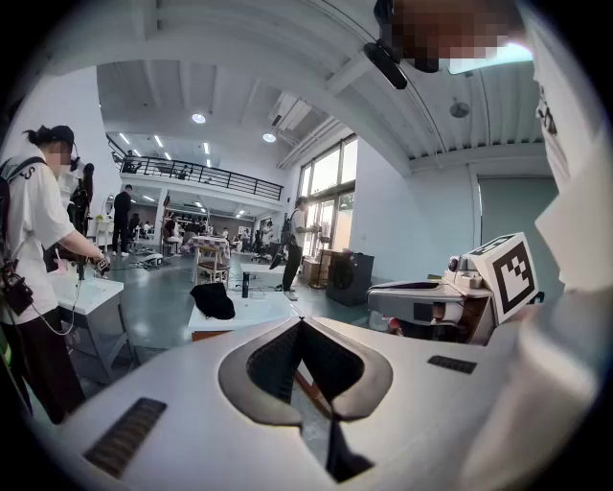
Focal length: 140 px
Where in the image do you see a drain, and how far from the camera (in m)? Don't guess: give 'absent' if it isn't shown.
absent
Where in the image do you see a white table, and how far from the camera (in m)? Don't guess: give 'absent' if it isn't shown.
(264, 314), 0.9 m
